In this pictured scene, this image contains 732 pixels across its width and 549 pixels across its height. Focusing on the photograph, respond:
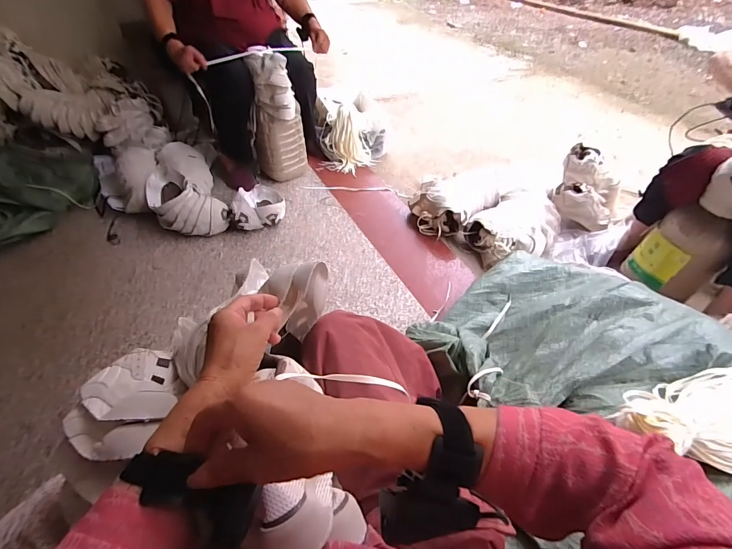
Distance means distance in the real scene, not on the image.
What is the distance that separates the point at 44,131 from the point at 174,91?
0.543 metres

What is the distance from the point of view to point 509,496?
24.6 centimetres

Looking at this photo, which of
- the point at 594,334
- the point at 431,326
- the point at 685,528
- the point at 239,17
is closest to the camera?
the point at 685,528

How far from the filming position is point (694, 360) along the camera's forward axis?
0.655m

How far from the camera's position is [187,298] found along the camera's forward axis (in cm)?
107.6

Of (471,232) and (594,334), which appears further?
(471,232)

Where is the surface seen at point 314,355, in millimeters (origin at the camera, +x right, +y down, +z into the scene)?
(-67, 107, 473)

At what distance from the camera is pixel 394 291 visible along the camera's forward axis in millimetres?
1094

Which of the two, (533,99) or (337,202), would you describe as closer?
(337,202)

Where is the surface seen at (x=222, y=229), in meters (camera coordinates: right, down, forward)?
(-0.494, -0.155, 1.231)

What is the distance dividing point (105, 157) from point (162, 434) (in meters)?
1.622

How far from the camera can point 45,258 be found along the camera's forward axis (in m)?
1.169

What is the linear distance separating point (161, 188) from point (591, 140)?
6.915 feet

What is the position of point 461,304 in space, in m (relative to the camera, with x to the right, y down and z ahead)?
(0.270, 0.084, 1.014)

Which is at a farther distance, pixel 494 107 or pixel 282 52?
pixel 494 107

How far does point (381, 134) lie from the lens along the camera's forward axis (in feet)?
5.184

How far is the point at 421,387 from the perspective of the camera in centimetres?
74.8

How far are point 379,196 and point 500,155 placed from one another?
77.6 centimetres

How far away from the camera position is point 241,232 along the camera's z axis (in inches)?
49.62

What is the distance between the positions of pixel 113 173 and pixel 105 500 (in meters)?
1.503

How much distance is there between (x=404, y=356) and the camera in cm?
67.7

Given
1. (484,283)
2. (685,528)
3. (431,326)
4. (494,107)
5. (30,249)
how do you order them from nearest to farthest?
1. (685,528)
2. (431,326)
3. (484,283)
4. (30,249)
5. (494,107)

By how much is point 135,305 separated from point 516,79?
261.9 centimetres
